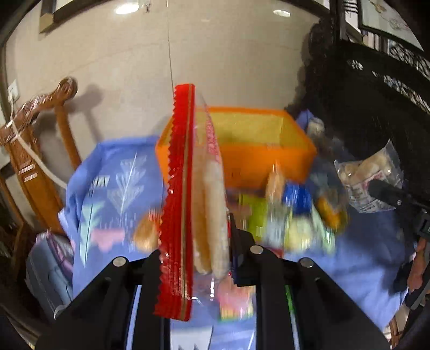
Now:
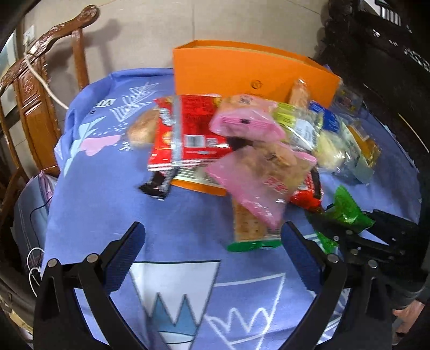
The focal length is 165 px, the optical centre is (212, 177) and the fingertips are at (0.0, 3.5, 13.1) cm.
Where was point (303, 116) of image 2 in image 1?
[274, 215]
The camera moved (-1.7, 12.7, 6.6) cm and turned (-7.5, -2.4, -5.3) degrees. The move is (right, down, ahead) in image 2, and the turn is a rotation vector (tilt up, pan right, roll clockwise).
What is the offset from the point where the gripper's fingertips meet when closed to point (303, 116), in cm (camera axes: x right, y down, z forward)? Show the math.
Match in image 1: (274, 215)
Lens distortion: too large to triangulate
Estimated depth ≈ 19.5 cm
Right of the camera ≈ 12.8 cm
Down from the camera ≈ -8.6 cm
Offset = (right, down, depth) - fingertips = (12.8, -8.6, 19.5) - (0.0, 3.5, 13.1) = (12.8, -12.1, 6.4) cm
If I closed now, would that point be between the fingertips? no
